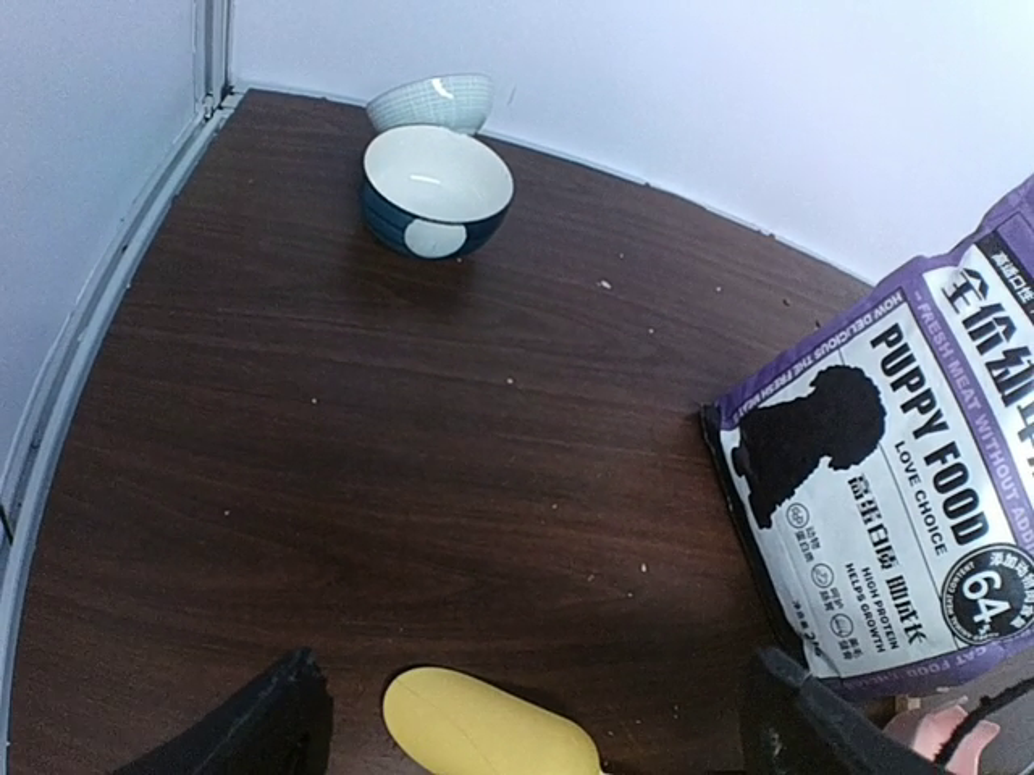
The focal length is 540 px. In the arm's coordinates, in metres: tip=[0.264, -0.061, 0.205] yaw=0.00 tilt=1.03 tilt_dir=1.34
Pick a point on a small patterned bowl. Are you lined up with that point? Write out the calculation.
Small patterned bowl: pixel (446, 100)
Where the gripper would land if lowered vertically: (407, 696)
Error right in the picture ≈ -0.036 m, after correcting for the viewing angle (in raw pixels, the point is right of the landing spot)
Error up in the picture ≈ 0.406 m
Picture right, in the arm's axes = (cos(yaw), sin(yaw)) = (cos(0.00), sin(0.00)) = (1.000, 0.000)
Picture up, in the arm's axes = (-sin(yaw), cos(yaw)) = (0.000, 1.000)
Move = error right × picture right + error up × picture up = -0.036 × (1.000, 0.000) + 0.406 × (0.000, 1.000) = (-0.036, 0.406) m
New position = tip + move = (0.264, -0.061) + (-0.036, 0.406) = (0.228, 0.345) m
Distance to move = √((-0.036)² + 0.406²) = 0.408 m
Lined up (within 0.02 m)? 0.408 ≥ 0.02, so no
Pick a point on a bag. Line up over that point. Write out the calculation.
Bag: pixel (874, 452)
Where the gripper would land if lowered vertically: (407, 696)
Error right in the picture ≈ 0.232 m
Error up in the picture ≈ 0.118 m
Picture right, in the arm's axes = (cos(yaw), sin(yaw)) = (cos(0.00), sin(0.00)) = (1.000, 0.000)
Picture up, in the arm's axes = (-sin(yaw), cos(yaw)) = (0.000, 1.000)
Move = error right × picture right + error up × picture up = 0.232 × (1.000, 0.000) + 0.118 × (0.000, 1.000) = (0.232, 0.118) m
New position = tip + move = (0.264, -0.061) + (0.232, 0.118) = (0.496, 0.057) m
Distance to move = √(0.232² + 0.118²) = 0.260 m
Already lined up (within 0.02 m)? 0.260 ≥ 0.02, so no
